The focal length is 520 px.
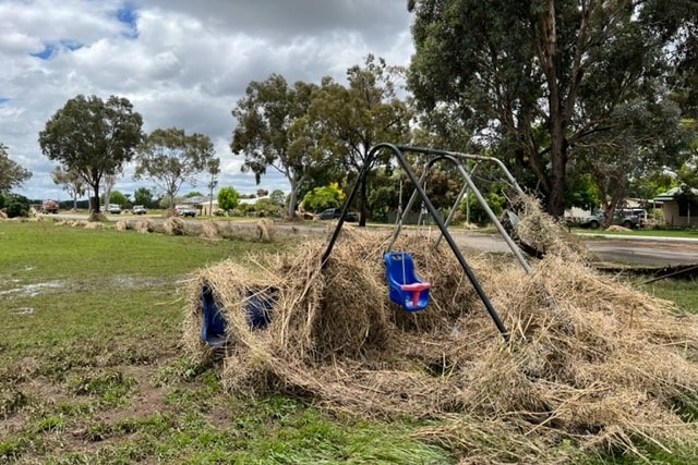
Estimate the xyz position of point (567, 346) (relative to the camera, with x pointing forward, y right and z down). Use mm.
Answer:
(3906, 1637, 857)

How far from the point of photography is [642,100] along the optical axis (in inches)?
515

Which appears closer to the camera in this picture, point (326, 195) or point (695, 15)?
point (695, 15)

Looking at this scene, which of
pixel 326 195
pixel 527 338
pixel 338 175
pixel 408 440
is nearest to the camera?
pixel 408 440

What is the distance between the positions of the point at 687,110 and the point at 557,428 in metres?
14.6

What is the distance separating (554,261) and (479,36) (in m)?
10.1

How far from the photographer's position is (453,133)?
48.4 ft

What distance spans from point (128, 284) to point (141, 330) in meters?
3.99

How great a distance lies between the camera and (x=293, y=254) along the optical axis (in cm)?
523

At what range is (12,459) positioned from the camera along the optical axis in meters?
2.99

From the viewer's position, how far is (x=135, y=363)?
4.95m

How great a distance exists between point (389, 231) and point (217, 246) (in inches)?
480

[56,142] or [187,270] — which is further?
[56,142]

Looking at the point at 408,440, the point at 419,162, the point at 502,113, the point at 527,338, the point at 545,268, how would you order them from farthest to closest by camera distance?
1. the point at 419,162
2. the point at 502,113
3. the point at 545,268
4. the point at 527,338
5. the point at 408,440

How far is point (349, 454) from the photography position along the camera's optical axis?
2.99 meters

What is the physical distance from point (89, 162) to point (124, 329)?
37174 millimetres

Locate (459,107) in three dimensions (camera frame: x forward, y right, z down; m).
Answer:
(14.82, 3.14, -3.56)

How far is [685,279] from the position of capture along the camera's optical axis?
33.9ft

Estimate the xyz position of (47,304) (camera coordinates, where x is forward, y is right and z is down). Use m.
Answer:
(7.77, -4.49, 1.07)

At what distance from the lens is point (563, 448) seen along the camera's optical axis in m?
3.06

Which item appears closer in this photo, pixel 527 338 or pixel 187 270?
pixel 527 338

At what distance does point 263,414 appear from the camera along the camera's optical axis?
3.71 m

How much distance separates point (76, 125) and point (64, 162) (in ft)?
11.7
